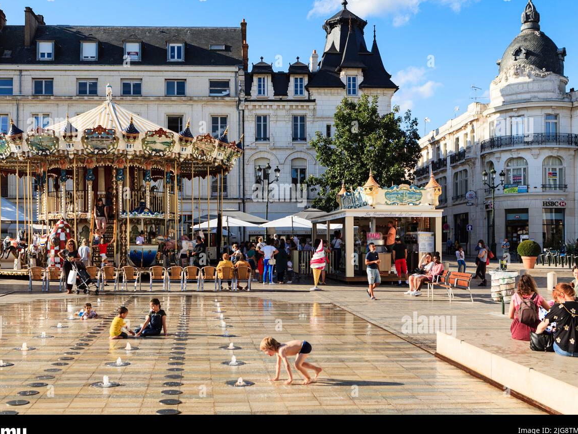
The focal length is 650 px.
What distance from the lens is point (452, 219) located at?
58.0 meters

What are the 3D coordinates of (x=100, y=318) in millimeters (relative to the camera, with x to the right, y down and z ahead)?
(-4111, 2196, 14151)

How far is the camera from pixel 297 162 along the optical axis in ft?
149

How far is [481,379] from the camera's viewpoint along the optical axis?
27.8 ft

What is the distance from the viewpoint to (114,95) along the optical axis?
43.6m

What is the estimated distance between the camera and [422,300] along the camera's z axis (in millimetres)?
18526

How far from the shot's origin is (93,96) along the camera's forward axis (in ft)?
141

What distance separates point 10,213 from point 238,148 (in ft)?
37.8

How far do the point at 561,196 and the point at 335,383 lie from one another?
42.7 m

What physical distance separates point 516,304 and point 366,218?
1484cm

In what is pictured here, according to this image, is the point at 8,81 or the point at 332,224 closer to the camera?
the point at 332,224

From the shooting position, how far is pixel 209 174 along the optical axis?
1185 inches

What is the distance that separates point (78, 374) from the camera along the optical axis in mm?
8460

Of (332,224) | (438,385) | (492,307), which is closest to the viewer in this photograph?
(438,385)

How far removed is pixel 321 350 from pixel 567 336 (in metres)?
3.69

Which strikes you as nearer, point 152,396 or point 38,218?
point 152,396

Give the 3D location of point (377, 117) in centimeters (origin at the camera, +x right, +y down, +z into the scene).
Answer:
(543, -607, 3996)

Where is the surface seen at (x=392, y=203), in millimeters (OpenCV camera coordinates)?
(3724, -476, 23636)

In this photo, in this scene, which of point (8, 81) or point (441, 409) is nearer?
point (441, 409)

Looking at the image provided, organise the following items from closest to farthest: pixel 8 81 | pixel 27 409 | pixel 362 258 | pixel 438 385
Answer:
pixel 27 409
pixel 438 385
pixel 362 258
pixel 8 81

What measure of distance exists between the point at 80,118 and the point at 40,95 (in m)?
18.9

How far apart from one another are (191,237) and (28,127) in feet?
63.3

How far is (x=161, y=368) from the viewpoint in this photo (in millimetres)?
8904
